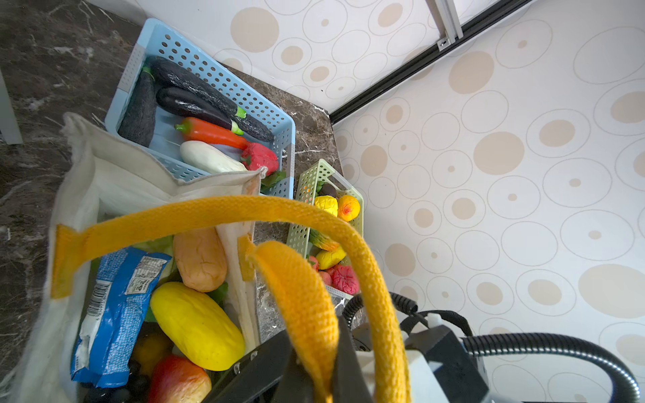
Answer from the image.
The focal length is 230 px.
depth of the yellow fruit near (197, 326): 26.0 centimeters.
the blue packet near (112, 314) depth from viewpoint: 22.6 centimeters.
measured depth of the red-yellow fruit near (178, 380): 24.7 centimeters.
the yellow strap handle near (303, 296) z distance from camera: 7.7 centimeters.
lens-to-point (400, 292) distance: 77.4 centimeters.
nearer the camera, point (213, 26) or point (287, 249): Point (287, 249).
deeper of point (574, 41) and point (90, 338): Point (574, 41).
